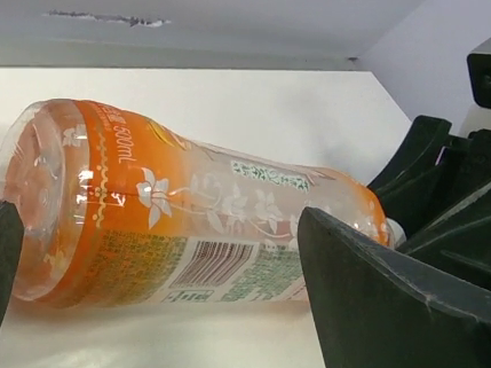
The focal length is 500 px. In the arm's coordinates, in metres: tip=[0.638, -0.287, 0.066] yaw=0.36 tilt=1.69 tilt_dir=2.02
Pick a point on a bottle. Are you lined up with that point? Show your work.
Bottle: pixel (164, 205)
Spot straight below the gripper: (158, 214)
Gap right in the image ≈ -0.001 m
Gap up in the image ≈ 0.000 m
Image right, in the arm's axes = (cos(yaw), sin(yaw)) = (cos(0.36), sin(0.36)) = (0.936, 0.352)
Image up, in the arm's axes = (-sin(yaw), cos(yaw)) = (-0.352, 0.936)
Move = gap right × image right + gap up × image up = -0.001 × (0.936, 0.352) + 0.000 × (-0.352, 0.936) = (-0.001, 0.000) m
Goal = tip + move = (0.638, -0.287) + (-0.001, 0.000) = (0.637, -0.287) m
Length of the move = √((-0.001)² + 0.000²) = 0.001 m
Lined up (within 0.02 m)? 0.001 < 0.02, so yes
